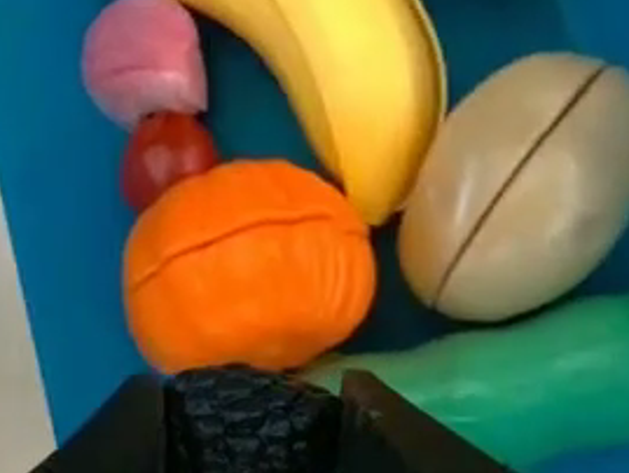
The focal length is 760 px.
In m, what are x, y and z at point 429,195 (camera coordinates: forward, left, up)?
(0.148, -0.020, 0.007)

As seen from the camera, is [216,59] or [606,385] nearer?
[606,385]

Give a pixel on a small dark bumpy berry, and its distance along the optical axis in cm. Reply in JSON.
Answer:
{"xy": [249, 446], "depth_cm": 9.0}

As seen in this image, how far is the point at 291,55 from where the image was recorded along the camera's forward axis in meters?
0.15

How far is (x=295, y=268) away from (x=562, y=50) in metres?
0.09

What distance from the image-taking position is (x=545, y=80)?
14.4cm

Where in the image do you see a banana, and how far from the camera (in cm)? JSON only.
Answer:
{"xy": [305, 3], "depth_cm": 15.3}

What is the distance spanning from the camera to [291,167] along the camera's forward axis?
0.14m

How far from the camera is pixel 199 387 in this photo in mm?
93

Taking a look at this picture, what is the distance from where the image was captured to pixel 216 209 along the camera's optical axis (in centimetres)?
13.5

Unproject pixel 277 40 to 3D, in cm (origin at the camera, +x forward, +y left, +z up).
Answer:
(15.5, 0.8, 3.9)

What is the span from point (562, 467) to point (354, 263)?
64 mm

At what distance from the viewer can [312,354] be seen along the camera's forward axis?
13.8cm

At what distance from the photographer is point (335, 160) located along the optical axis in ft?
0.50

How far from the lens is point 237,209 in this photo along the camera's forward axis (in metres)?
0.13

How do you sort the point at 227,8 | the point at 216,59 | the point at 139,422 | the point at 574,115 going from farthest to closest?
the point at 216,59 → the point at 227,8 → the point at 574,115 → the point at 139,422

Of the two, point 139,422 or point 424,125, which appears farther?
point 424,125

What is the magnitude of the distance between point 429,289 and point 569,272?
24mm

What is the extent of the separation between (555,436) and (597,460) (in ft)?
0.08
